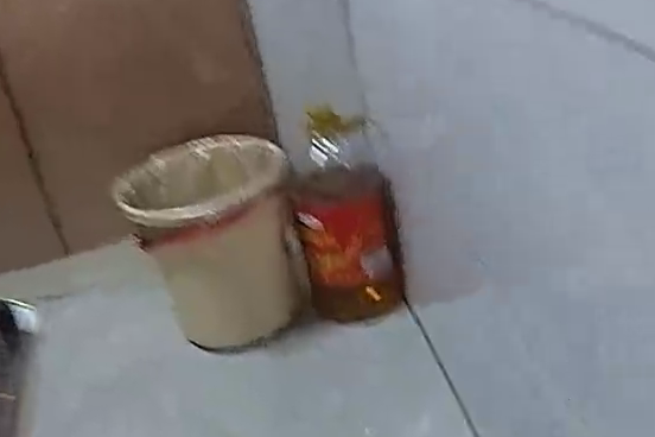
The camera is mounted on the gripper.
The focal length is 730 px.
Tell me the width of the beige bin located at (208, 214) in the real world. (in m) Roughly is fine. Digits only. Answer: 0.22
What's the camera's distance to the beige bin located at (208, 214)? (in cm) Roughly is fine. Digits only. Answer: 106
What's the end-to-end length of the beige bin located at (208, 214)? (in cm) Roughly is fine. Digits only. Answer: 36
